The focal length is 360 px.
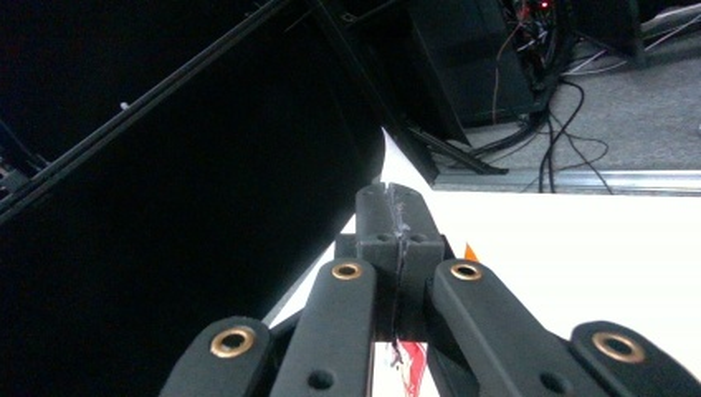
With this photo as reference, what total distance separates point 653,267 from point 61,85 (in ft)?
3.879

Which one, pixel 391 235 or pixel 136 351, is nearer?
pixel 391 235

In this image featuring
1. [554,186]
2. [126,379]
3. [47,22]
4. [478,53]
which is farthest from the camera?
[478,53]

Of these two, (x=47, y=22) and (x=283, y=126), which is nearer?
(x=47, y=22)

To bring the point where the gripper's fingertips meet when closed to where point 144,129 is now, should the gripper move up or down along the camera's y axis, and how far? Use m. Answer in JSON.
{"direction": "up", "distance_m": 0.194}

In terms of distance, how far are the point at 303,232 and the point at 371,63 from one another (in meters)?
0.703

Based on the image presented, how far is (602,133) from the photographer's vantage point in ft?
4.339

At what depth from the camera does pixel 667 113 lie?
1.220 metres

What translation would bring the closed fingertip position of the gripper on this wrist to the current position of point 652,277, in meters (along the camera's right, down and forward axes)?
(0.254, 0.062, 0.197)

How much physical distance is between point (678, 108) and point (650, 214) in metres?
1.225

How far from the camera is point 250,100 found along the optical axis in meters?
1.170

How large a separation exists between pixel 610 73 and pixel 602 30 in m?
0.191

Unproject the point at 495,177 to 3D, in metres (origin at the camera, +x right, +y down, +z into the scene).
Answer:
(0.591, -0.082, 1.460)

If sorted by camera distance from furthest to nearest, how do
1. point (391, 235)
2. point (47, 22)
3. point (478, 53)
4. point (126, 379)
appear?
1. point (478, 53)
2. point (126, 379)
3. point (47, 22)
4. point (391, 235)

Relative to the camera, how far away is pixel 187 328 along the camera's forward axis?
1.104 m

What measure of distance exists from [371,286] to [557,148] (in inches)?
61.71

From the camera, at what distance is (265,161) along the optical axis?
122.5 cm

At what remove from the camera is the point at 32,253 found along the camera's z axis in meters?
0.859

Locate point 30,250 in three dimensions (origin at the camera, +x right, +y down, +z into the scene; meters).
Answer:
(-0.767, 0.126, 0.857)

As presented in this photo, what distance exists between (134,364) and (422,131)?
4.372ft

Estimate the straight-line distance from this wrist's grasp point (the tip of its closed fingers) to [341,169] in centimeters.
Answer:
135.7

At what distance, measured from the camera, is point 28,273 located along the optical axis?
0.861 metres

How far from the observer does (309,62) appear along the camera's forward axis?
132.0cm

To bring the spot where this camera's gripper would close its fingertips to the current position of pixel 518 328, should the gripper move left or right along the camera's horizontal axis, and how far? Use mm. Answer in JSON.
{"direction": "right", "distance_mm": 18}

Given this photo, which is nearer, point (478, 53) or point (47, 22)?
point (47, 22)

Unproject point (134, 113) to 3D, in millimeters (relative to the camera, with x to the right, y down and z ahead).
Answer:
(-580, -229, 963)

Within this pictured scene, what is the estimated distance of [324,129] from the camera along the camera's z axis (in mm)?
1388
